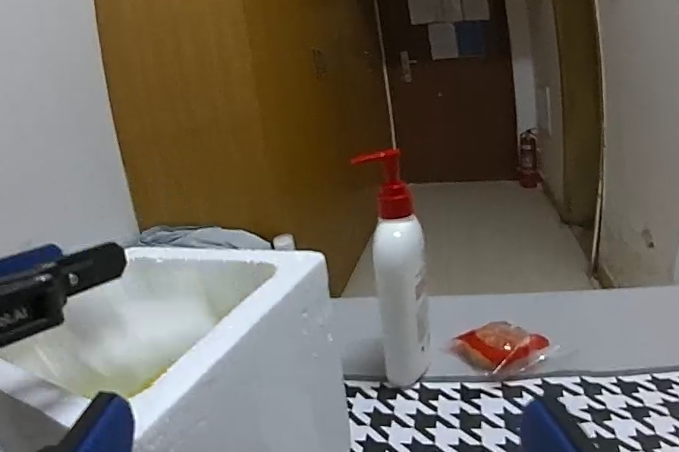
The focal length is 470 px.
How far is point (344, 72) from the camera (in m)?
2.364
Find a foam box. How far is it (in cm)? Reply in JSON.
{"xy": [242, 433], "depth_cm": 20.0}
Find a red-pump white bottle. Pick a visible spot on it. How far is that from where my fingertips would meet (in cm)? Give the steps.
Where the fingertips would meet: at (329, 391), depth ≈ 12.9 cm
Red-pump white bottle: at (398, 244), depth ≈ 35.5 cm
Ahead = object depth − fingertip depth = 35.5 − 12.9 = 22.6 cm
Right of the fingertips ≈ 5.5 cm
Down from the fingertips ≈ -5.1 cm
Straight-line distance = √(ahead² + right² + down²) = √(22.6² + 5.5² + (-5.1)²) = 23.8 cm
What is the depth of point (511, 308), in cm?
48.2
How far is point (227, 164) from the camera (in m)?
1.485
